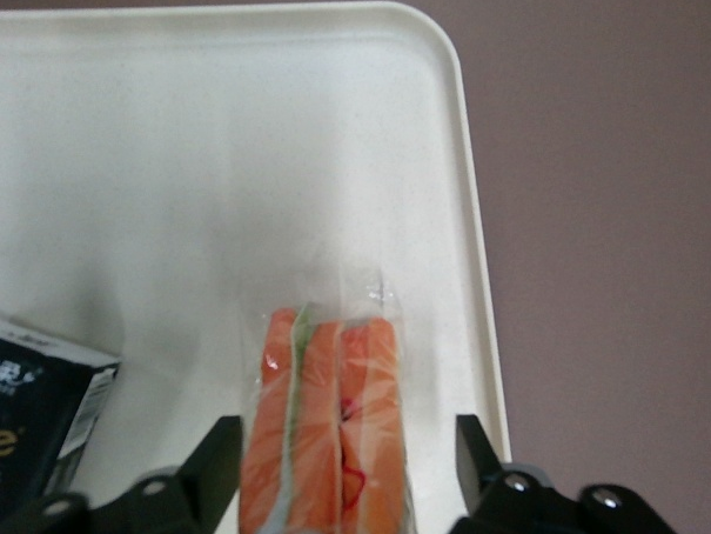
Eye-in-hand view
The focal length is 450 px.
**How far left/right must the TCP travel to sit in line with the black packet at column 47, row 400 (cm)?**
left: 11.1 cm

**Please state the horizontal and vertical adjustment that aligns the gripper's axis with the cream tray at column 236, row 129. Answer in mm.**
left: 57 mm and up: 110 mm

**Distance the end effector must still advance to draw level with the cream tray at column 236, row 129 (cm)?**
6.6 cm

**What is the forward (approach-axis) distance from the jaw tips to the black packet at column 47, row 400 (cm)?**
0.7 cm

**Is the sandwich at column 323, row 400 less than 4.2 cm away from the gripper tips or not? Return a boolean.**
true

